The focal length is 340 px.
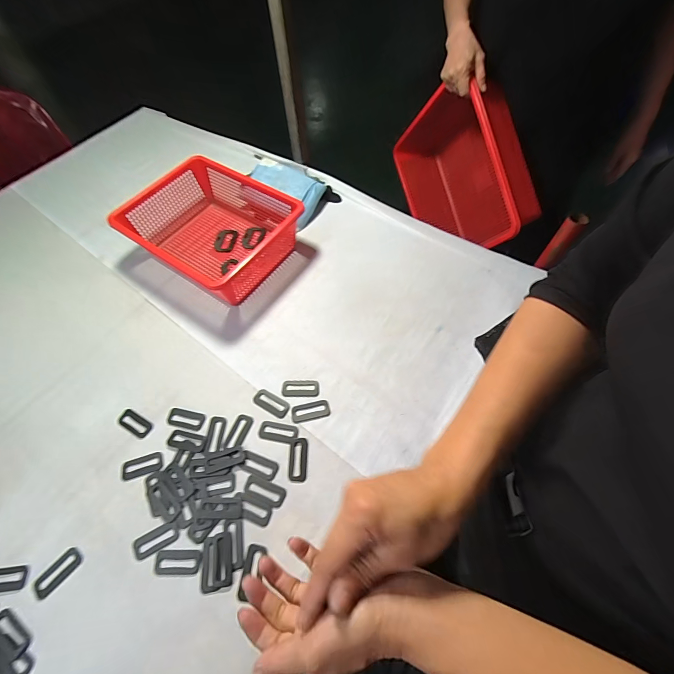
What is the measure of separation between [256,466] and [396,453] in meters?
0.204

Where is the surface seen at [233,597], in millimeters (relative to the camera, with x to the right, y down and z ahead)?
(-127, 320, 412)

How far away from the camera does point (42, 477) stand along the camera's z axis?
49.8 centimetres

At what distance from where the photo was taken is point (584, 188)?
3.432 feet

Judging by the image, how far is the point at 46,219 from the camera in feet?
2.559

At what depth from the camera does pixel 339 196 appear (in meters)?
0.782

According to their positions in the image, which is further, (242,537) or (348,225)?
(348,225)

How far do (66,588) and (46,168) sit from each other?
0.965 metres

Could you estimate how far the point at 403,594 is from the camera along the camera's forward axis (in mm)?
211

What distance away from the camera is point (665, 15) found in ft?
2.514

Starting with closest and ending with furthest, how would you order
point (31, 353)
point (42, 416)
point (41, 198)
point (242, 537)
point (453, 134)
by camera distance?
point (242, 537) → point (42, 416) → point (31, 353) → point (41, 198) → point (453, 134)

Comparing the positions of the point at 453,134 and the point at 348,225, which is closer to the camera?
the point at 348,225

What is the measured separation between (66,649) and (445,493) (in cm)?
50.8

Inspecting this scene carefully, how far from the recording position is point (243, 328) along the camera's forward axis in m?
0.617

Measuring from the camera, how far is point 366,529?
8.19 inches

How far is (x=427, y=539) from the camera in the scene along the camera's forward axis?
8.35 inches

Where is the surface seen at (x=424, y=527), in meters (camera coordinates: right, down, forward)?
(0.055, 0.120, 0.212)

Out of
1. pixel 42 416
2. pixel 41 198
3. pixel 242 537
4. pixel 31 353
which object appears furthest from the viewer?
pixel 41 198

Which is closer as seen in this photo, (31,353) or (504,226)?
(31,353)

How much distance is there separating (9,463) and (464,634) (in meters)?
0.650

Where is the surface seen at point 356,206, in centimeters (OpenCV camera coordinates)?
(4.4, -29.8, 76.7)

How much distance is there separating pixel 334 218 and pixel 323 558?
68.3 centimetres

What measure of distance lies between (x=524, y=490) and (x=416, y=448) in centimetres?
21.6
